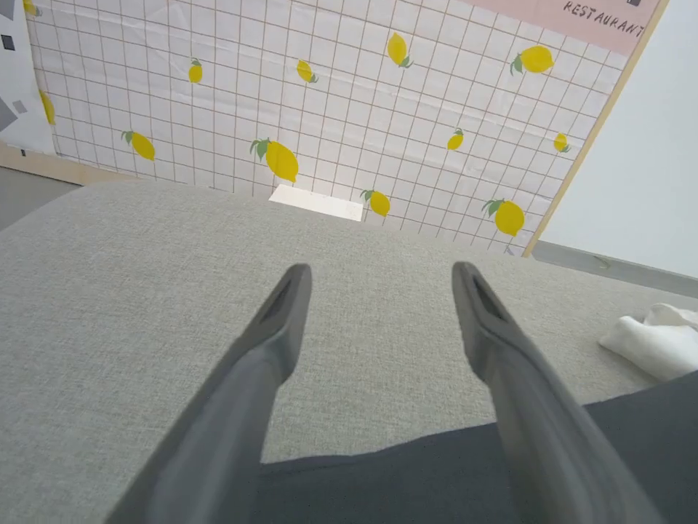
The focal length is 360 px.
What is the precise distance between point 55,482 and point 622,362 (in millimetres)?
376

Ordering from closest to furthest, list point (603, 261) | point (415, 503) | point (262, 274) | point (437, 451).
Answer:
1. point (415, 503)
2. point (437, 451)
3. point (262, 274)
4. point (603, 261)

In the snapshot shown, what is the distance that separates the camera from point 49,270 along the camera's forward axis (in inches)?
10.37

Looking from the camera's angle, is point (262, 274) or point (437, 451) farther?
point (262, 274)

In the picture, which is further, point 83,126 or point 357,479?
point 83,126

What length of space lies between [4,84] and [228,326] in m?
1.052

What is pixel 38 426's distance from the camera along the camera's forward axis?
0.176m

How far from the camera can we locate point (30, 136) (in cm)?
90.9

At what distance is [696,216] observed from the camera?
1.042 meters

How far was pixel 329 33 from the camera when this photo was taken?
0.719 meters

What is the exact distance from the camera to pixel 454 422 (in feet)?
0.696

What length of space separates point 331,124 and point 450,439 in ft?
2.492

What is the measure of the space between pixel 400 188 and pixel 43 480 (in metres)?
0.836

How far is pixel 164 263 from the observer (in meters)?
0.289

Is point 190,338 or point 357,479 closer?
point 357,479

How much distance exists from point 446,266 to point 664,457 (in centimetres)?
21.4

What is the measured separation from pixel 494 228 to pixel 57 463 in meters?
0.949

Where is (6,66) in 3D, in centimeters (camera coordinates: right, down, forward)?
(-79.4, -45.2, 80.3)

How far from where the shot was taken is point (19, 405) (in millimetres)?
182

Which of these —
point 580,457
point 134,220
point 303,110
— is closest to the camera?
point 580,457

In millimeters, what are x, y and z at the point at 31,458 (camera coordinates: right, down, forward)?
(-145, 90, 164)

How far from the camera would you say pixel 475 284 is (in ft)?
0.366

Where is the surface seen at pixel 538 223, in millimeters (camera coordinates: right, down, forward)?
(496, -103, 912)
